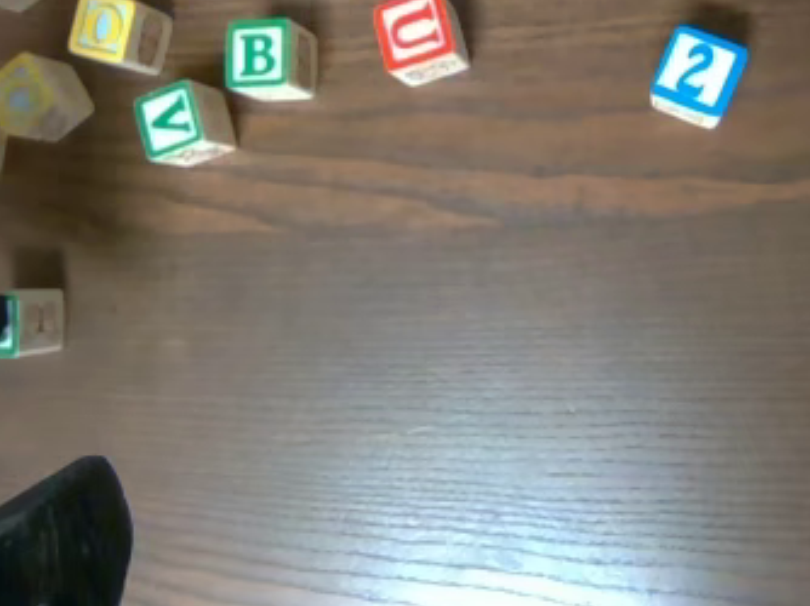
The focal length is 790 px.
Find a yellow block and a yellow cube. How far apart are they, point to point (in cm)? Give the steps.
Yellow block: pixel (103, 20), depth ≈ 36.0 cm
Yellow cube: pixel (37, 100), depth ≈ 36.6 cm
Difference across the image ≈ 4.9 cm
Depth difference = 36.6 − 36.0 = 0.6 cm
Straight-line distance = √(difference across the image² + depth difference²) = √(4.9² + 0.6²) = 4.9 cm
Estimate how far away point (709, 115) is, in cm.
30.5
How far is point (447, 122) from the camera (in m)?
0.357
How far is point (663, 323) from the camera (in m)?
0.334
